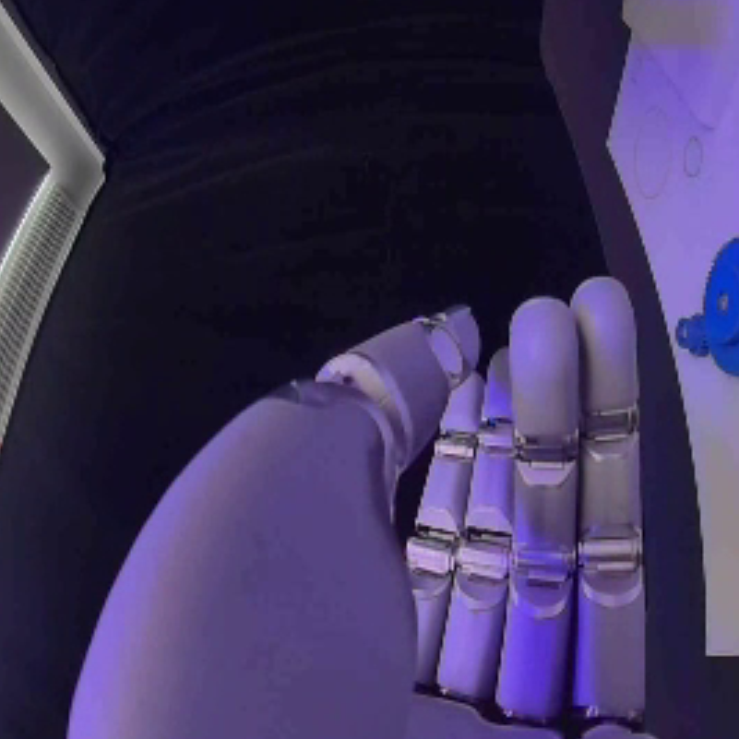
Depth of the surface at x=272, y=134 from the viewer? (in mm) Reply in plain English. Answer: About 1056 millimeters.
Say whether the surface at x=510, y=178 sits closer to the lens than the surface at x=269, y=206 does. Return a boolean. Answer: True
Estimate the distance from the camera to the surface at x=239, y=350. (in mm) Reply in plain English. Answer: That's 801 millimeters.
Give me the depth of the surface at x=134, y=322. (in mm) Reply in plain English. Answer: The camera is 937 millimeters from the surface at x=134, y=322.
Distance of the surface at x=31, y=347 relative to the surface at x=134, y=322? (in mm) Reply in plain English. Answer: The distance is about 583 millimeters.
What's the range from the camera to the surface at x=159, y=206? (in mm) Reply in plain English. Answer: The camera is 1123 millimeters from the surface at x=159, y=206.
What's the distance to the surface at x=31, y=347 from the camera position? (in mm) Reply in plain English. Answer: Somewhere near 1053 millimeters.
